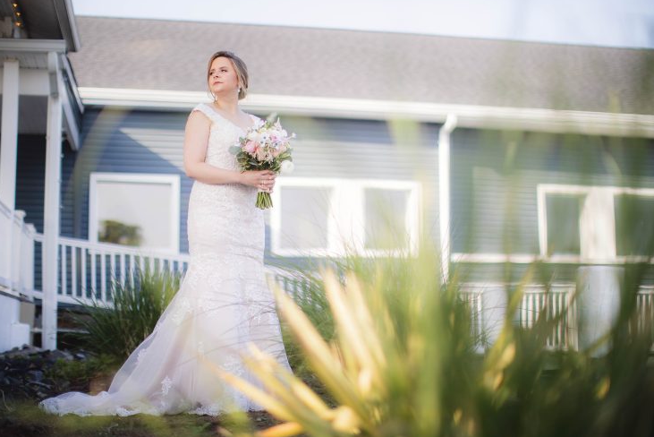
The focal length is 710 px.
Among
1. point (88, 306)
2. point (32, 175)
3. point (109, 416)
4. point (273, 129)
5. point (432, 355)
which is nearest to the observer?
point (432, 355)

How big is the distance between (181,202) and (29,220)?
7.24ft

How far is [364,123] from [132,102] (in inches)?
143

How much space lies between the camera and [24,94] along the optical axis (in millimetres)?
7136

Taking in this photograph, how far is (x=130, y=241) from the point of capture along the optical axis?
11056mm

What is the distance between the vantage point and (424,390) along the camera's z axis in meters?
1.08

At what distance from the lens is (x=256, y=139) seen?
3.93m

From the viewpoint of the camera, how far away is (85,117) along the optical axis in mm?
10714

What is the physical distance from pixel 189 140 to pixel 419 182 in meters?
3.02

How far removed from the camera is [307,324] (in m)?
1.34

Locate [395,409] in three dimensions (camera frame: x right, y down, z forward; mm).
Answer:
(124, 344, 1270)

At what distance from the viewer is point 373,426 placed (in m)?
1.29

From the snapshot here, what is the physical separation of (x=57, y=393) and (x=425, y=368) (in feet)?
12.6

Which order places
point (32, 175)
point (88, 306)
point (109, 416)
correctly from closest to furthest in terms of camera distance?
point (109, 416) → point (88, 306) → point (32, 175)

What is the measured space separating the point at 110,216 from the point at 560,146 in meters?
10.3

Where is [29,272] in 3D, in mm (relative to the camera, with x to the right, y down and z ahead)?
(-3325, 606, 7895)

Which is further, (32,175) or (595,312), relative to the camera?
(32,175)

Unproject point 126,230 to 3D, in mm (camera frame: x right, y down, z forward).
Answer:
(-3108, 187, 10939)

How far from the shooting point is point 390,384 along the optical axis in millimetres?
1259

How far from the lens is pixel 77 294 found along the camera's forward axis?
998cm

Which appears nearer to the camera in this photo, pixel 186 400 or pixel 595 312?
pixel 595 312

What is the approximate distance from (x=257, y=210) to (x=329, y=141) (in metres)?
3.09

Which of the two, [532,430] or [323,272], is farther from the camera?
[323,272]
